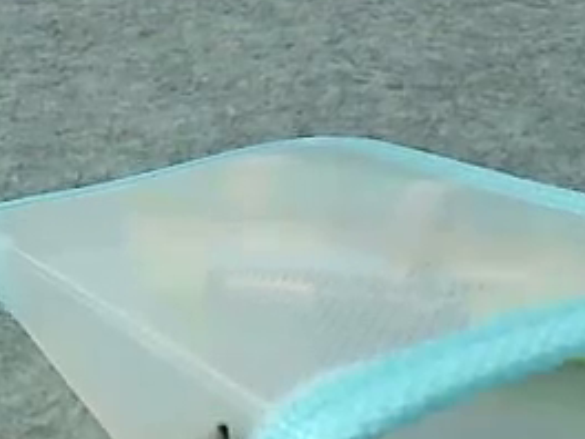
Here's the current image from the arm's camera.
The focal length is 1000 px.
Compute the depth of the point at (x=165, y=78) in camera coordinates. Reply in plain English.

Looks like 0.383 metres.

Which of these two is further from the camera: the point at (x=260, y=63), the point at (x=552, y=134)? Reply in plain English.

I'd go with the point at (x=260, y=63).

Estimate how far from the lens the point at (x=488, y=147) is. Reply in plain English.

Somewhere near 0.331 metres.

distance from camera to the point at (x=521, y=47)? Reply in plain English.

The point at (x=521, y=47) sits about 0.376 metres away.

So how far away from us is the point at (x=142, y=65) in this picture? Reply in plain English.

0.392 metres or so.

how far is the point at (x=521, y=47) from the point at (x=142, y=65) in real life
Reply in plain English.

About 0.144 metres, straight-line.

